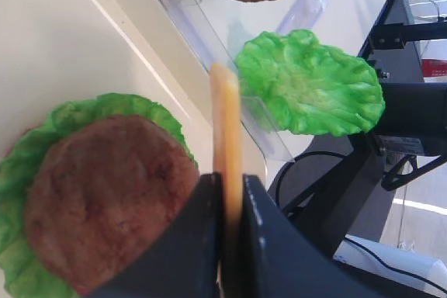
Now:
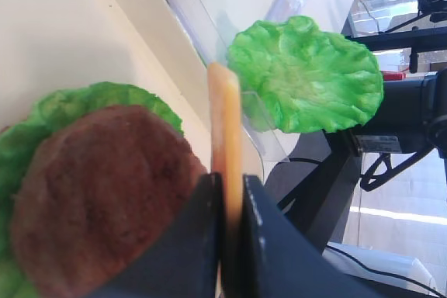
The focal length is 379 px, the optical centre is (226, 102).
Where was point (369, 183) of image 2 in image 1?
[391, 182]
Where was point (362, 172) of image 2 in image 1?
[386, 170]
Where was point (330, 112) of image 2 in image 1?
[335, 118]
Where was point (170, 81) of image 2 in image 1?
[178, 87]
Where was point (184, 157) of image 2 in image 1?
[178, 160]
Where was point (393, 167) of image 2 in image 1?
[418, 167]
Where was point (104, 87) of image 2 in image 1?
[109, 98]
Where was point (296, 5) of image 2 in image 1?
[317, 8]
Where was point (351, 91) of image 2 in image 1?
[354, 100]
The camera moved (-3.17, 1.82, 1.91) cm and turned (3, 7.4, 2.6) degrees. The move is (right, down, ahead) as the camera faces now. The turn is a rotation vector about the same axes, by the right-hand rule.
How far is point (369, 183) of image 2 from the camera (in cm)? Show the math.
Match in image 1: (391, 182)
Lens distortion: small
Corrected for the turn = (391, 182) rotated by (-3, -7.4, -2.6) degrees = (341, 192)
Shift in x = 341 - 369 = -28 px
Pixels from centre = 341 - 226 = 115 px
Depth = (focal length × move right - pixels from centre × move ahead) / shift = (379 × (-3.17) - 115 × 1.91) / (-28) = (-1201.43 - 219.65) / (-28) = -1421.08 / (-28) = 50.8 cm
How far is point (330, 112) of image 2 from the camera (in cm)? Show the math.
Match in image 1: (335, 118)
Lens distortion: small
Corrected for the turn = (335, 118) rotated by (-3, -7.4, -2.6) degrees = (285, 133)
Shift in x = 285 - 330 = -45 px
Pixels from centre = 285 - 226 = 59 px
Depth = (focal length × move right - pixels from centre × move ahead) / shift = (379 × (-3.17) - 59 × 1.91) / (-45) = (-1201.43 - 112.69) / (-45) = -1314.12 / (-45) = 29.2 cm
